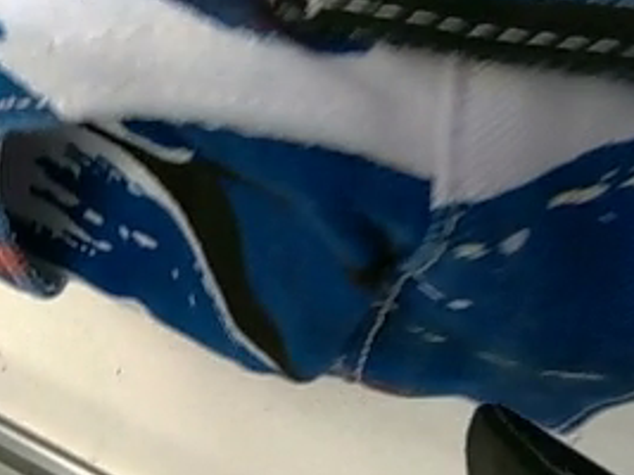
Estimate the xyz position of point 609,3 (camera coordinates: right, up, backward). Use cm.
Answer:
(3.2, 2.6, -10.7)

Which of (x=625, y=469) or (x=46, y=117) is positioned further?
(x=625, y=469)

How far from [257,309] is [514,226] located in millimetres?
60

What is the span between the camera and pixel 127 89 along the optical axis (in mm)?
103

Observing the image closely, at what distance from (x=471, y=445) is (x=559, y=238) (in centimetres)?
4.8

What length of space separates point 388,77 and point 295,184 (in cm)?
1.6

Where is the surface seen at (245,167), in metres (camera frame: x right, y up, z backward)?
(-0.009, 0.008, -0.111)

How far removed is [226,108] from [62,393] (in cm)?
17.6

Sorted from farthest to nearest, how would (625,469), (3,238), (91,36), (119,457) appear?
(119,457)
(625,469)
(3,238)
(91,36)

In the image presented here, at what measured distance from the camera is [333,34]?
0.104 m

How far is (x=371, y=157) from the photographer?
0.348 ft

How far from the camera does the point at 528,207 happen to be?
0.365 ft

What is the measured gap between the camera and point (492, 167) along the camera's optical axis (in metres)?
0.108

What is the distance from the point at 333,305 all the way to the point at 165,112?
0.045m

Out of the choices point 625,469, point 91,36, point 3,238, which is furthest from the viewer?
point 625,469

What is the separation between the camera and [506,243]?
0.370ft

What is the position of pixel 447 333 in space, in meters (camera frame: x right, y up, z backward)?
(0.018, -0.013, -0.129)

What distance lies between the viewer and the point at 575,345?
0.401ft

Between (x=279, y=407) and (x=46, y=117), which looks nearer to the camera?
(x=46, y=117)

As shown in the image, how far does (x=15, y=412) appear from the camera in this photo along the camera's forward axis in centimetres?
27.1

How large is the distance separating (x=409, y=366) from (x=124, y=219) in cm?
7.1

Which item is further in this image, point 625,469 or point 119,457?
point 119,457

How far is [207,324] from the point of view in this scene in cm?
18.4
